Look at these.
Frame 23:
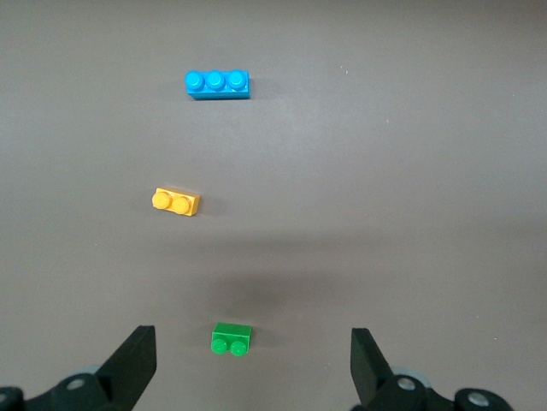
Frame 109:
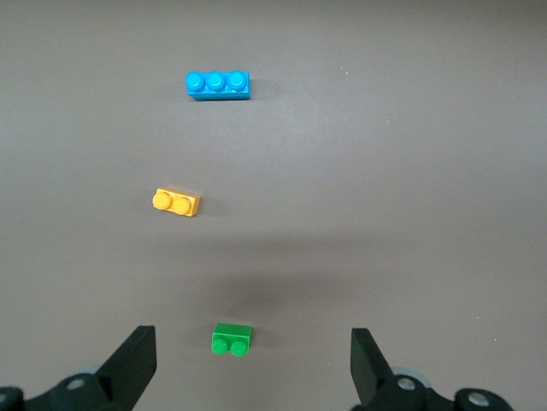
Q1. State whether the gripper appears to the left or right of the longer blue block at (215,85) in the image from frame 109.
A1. right

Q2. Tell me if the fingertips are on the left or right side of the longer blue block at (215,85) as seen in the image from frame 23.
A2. right

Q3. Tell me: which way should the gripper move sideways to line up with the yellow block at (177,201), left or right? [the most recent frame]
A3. left

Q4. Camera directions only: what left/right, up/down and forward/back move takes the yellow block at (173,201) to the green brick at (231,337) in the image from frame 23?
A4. right: 8 cm, down: 23 cm, forward: 3 cm

